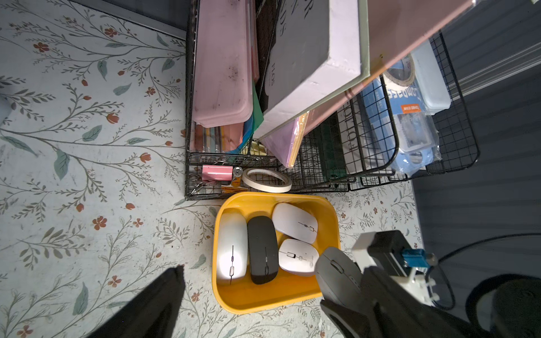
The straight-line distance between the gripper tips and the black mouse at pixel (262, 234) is 25.9 centimeters.
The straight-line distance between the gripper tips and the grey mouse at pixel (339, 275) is 19.9 centimeters.
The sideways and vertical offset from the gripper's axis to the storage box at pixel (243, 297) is 4.2 centimeters to the left and 21.8 centimeters down.
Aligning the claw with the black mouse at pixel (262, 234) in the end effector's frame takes 1.3 centimeters to the left and 16.8 centimeters down.
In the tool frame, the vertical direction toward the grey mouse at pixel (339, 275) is down.
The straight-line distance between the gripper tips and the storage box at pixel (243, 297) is 25.2 centimeters.
